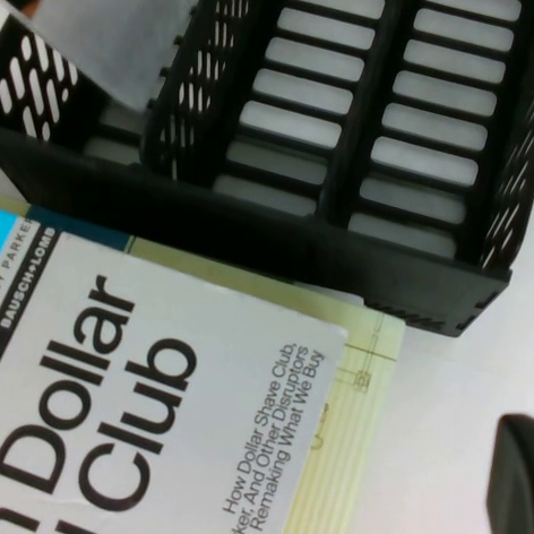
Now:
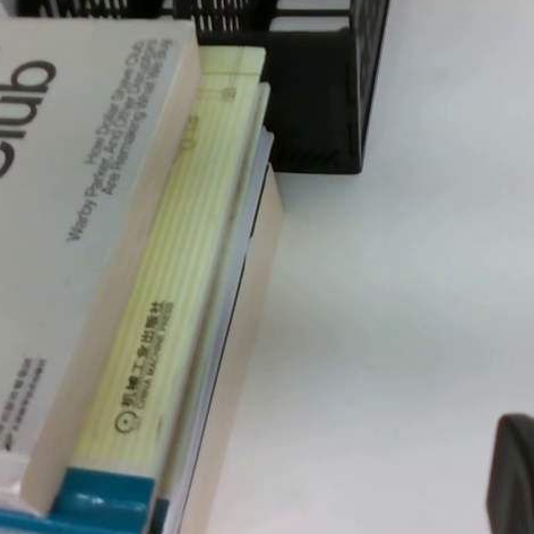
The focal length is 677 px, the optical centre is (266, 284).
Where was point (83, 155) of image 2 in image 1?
[222, 499]
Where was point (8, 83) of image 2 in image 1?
[144, 364]
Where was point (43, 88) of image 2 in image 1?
[182, 384]
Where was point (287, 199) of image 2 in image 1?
hidden
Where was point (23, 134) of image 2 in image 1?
[159, 447]
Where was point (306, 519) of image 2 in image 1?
out of view
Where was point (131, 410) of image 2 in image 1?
out of view
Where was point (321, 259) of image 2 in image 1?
[392, 438]
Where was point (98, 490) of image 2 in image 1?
out of view
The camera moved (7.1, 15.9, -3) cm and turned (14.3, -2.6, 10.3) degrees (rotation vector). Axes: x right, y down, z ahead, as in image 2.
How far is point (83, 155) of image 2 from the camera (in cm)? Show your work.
Match in image 1: (222, 499)
Lens distortion: small
Corrected for the turn = (222, 499) rotated by (-14.3, 2.6, -10.3) degrees = (310, 707)
Disparity in y = 707 − 155 = 552 px
Pixels from centre = 707 − 284 = 423 px
Depth = (focal length × move down − pixels from centre × move ahead) ÷ disparity = (677 × 15.9 − 423 × (-3)) ÷ 552 = (10764.3 − (-1269)) ÷ 552 = 12033.3 ÷ 552 = 21.8 cm
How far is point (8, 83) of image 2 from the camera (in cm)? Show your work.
Match in image 1: (144, 364)
Lens distortion: small
Corrected for the turn = (144, 364) rotated by (-14.3, 2.6, -10.3) degrees = (201, 562)
Disparity in y = 562 − 83 = 479 px
Pixels from centre = 562 − 284 = 278 px
Depth = (focal length × move down − pixels from centre × move ahead) ÷ disparity = (677 × 15.9 − 278 × (-3)) ÷ 479 = (10764.3 − (-834)) ÷ 479 = 11598.3 ÷ 479 = 24.2 cm
